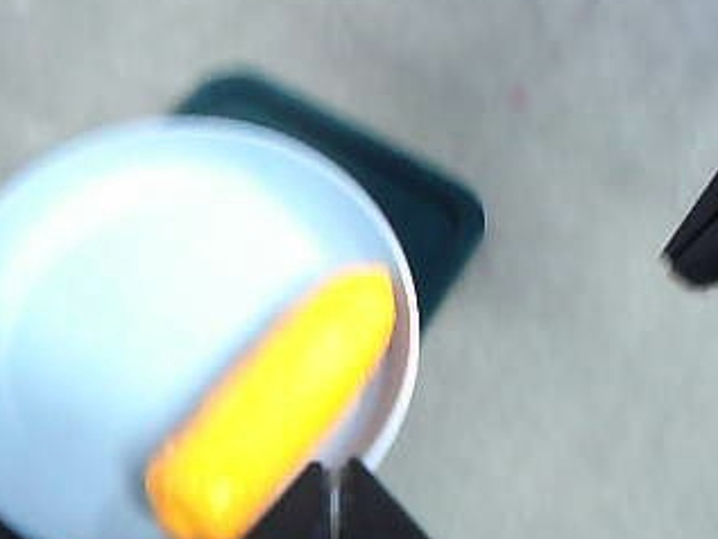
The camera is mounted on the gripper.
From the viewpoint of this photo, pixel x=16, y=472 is 0.41m away.
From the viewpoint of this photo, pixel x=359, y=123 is 0.53m away.
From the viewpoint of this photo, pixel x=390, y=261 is 0.46m away.
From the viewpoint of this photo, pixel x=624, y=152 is 0.53m away.
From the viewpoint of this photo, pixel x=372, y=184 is 0.51m away.
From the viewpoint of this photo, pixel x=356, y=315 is 0.43m away.
